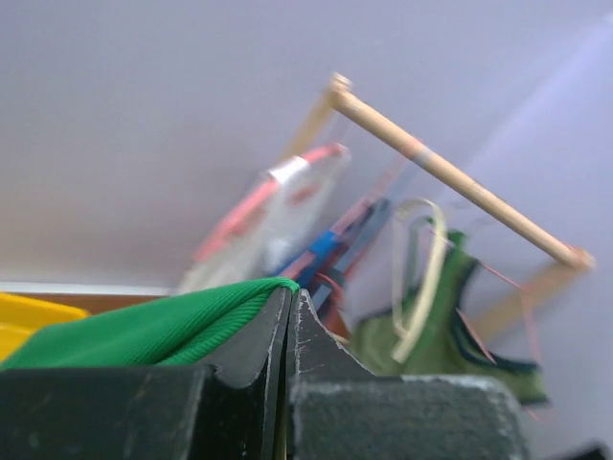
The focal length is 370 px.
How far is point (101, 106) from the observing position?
50.1 centimetres

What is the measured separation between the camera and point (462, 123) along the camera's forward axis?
0.820 meters

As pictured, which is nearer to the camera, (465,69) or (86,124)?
(86,124)

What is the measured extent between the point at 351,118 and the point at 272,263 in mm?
229

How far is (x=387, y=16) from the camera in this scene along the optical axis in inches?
22.62

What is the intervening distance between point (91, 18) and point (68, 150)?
0.609 ft

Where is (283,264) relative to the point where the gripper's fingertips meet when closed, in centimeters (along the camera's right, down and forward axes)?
(-3.5, 2.2, 39.6)

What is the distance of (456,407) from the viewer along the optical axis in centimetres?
3.2

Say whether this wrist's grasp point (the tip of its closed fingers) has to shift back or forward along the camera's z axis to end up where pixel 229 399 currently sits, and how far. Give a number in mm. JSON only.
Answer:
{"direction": "back", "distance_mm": 105}

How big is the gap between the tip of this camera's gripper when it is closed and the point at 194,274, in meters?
0.406

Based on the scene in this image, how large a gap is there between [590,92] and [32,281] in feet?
3.722

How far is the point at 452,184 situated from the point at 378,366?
41.7cm

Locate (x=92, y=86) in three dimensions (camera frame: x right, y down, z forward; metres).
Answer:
(-0.286, -0.190, 0.480)

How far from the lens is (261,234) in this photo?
18.04 inches

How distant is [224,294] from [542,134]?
35.20 inches

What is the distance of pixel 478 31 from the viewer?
660 millimetres

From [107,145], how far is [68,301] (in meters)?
0.325

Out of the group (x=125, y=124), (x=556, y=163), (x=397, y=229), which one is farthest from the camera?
(x=397, y=229)

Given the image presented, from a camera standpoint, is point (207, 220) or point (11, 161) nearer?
point (11, 161)

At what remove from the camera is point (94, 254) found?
673 millimetres

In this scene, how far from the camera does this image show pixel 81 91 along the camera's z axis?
0.479 meters

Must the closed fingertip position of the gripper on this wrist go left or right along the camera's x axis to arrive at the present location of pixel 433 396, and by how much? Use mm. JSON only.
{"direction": "right", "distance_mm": 19}

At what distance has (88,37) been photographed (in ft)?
1.452

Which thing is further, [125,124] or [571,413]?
[571,413]

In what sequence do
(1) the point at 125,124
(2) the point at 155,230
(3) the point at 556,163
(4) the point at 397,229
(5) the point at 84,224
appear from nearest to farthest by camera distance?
1. (1) the point at 125,124
2. (5) the point at 84,224
3. (2) the point at 155,230
4. (3) the point at 556,163
5. (4) the point at 397,229

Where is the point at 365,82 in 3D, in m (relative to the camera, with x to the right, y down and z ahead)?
(0.091, -0.260, 0.644)

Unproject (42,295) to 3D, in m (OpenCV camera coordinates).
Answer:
(-0.483, 0.112, 0.660)
